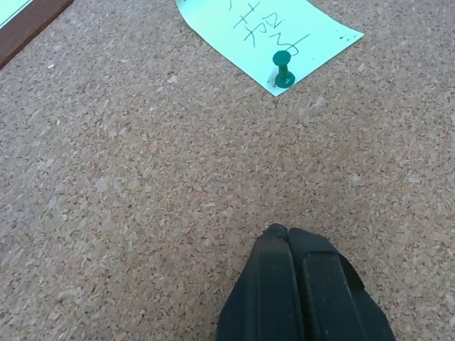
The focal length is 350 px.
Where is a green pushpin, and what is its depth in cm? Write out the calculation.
Location: (286, 78)
Endpoints: (281, 50), (285, 87)
Apparent span = sqrt((285 - 281)**2 + (87 - 50)**2) = 37 px
Actual span ~ 1.4 cm
Depth = focal length * actual span / apparent span = 350 * 1.4 / 37 = 13.2 cm
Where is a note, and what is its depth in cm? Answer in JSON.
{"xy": [246, 30], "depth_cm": 15.4}
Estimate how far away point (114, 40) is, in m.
0.158
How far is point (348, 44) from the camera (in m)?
0.146
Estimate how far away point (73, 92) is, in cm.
14.4
